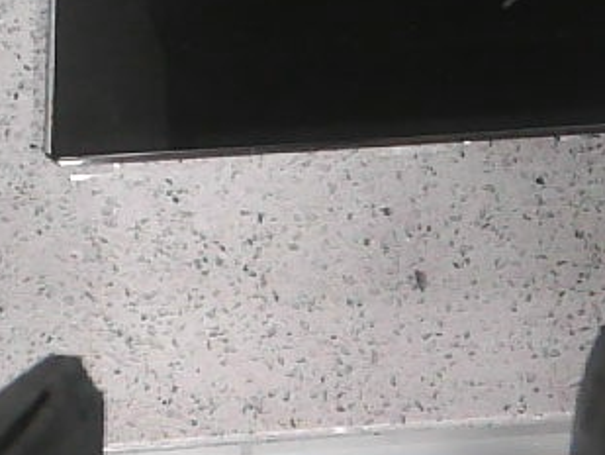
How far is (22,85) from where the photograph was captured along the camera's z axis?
30.9 cm

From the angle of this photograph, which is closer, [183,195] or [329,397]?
[329,397]

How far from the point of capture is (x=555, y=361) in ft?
0.889

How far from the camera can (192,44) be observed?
306 mm

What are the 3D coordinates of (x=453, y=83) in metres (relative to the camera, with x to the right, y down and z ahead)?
(0.047, -0.045, 0.297)

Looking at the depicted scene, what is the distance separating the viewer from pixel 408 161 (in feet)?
0.957

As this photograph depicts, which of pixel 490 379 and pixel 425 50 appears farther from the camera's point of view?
pixel 425 50

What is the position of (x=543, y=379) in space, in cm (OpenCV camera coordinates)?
(6.8, 4.3, 27.0)

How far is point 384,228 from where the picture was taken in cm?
28.6

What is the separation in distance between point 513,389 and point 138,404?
4.18 inches

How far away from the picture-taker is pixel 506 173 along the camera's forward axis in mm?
289

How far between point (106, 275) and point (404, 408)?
9.5 cm

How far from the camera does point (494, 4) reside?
0.999ft

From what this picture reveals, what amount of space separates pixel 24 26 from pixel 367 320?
146 millimetres

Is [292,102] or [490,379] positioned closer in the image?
[490,379]

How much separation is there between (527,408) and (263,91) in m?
0.124

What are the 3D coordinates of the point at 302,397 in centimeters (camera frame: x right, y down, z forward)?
(0.0, 4.8, 27.3)

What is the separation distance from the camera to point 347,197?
0.290 metres

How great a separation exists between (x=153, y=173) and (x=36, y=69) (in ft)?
0.175

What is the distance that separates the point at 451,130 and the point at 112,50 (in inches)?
4.31

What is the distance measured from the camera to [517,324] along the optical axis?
0.275m
